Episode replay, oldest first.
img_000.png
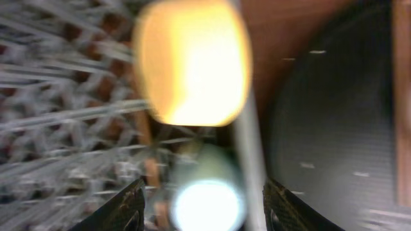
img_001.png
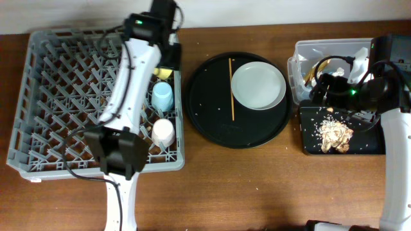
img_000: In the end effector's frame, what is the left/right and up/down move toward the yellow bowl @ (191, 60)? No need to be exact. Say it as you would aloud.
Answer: One centimetre to the left; four centimetres up.
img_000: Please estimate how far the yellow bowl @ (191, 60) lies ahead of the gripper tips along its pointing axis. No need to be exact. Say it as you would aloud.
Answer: Eight centimetres.
